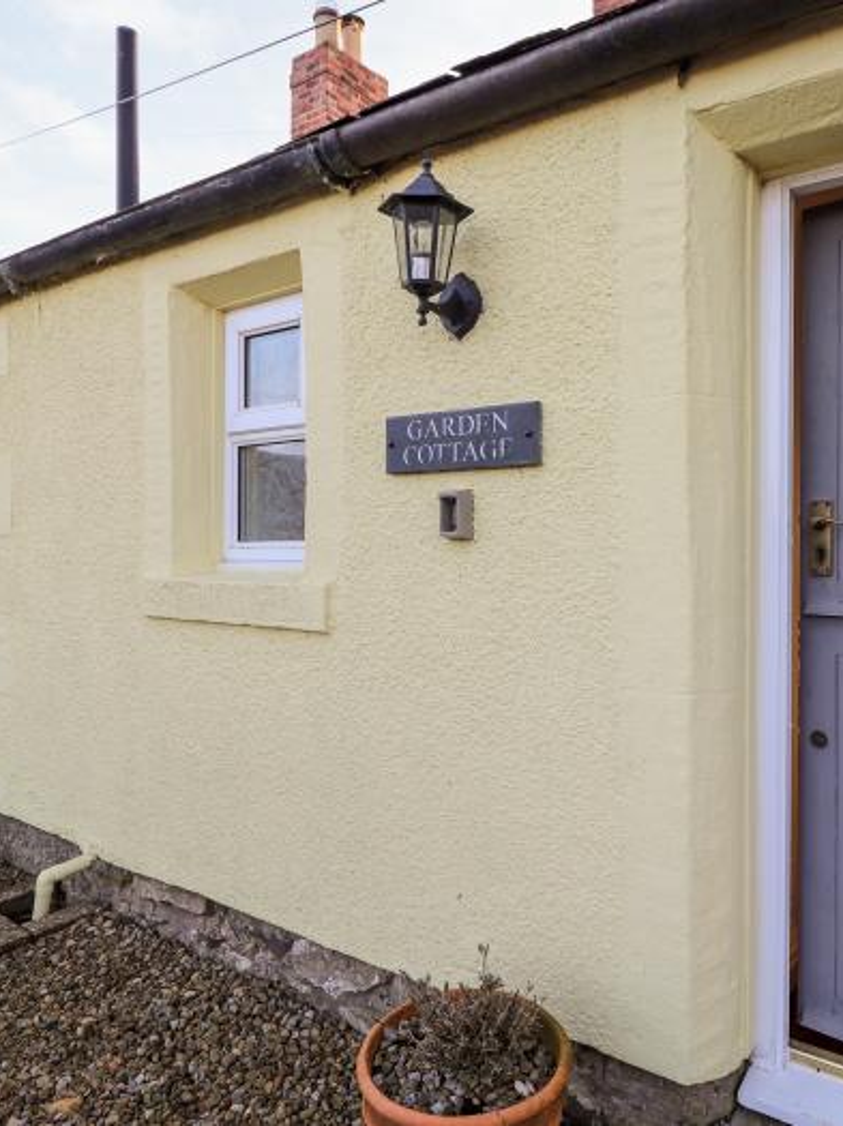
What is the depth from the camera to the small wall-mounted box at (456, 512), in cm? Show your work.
Edge pixels: (456, 489), (456, 541)
Real size across the line of sight ≈ 16.7 cm
Apparent size = 541 − 489 = 52 px
Focal length ≈ 820 px
Distance = focal length × real size / apparent size = 820 × 16.7 / 52 = 263.3 cm
